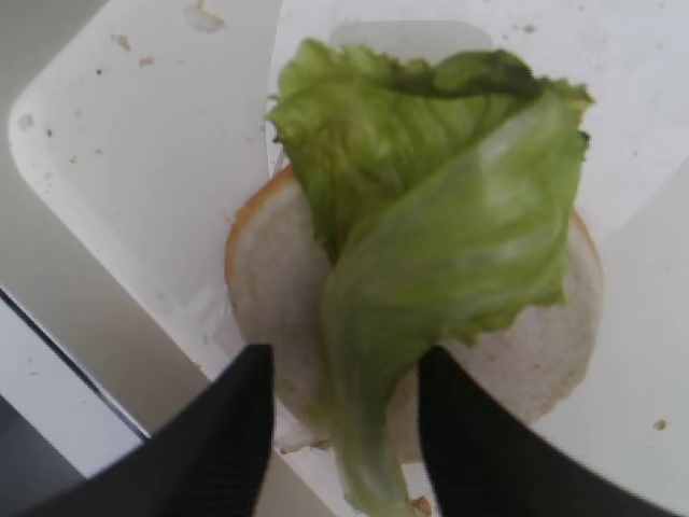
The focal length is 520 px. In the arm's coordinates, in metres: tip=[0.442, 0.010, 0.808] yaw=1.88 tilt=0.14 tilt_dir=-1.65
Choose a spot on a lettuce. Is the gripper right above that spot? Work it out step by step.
Lettuce: pixel (436, 171)
Going straight down, the gripper lands at: (346, 387)
Gap right in the picture ~ 0.017 m
Gap up in the picture ~ 0.050 m
Picture right, in the arm's axes = (cos(yaw), sin(yaw)) = (cos(1.88), sin(1.88)) = (-0.304, 0.953)
Picture up, in the arm's axes = (-sin(yaw), cos(yaw)) = (-0.953, -0.304)
Move = gap right * picture right + gap up * picture up = 0.017 * (-0.304, 0.953) + 0.050 * (-0.953, -0.304) = (-0.053, 0.001) m
Target = tip + move = (0.442, 0.010) + (-0.053, 0.001) = (0.389, 0.011) m
Distance to move = sqrt((-0.053)**2 + 0.001**2) = 0.053 m
Lined up (within 0.02 m)? 0.053 >= 0.02, so no
